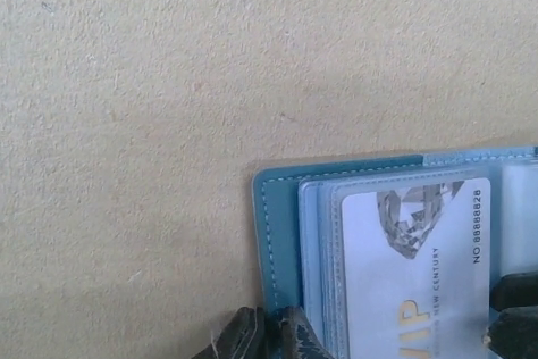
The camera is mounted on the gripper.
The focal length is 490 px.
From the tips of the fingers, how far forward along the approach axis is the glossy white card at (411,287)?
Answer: Approximately 1.2 cm
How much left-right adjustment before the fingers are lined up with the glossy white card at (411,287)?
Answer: 4.4 cm to the right
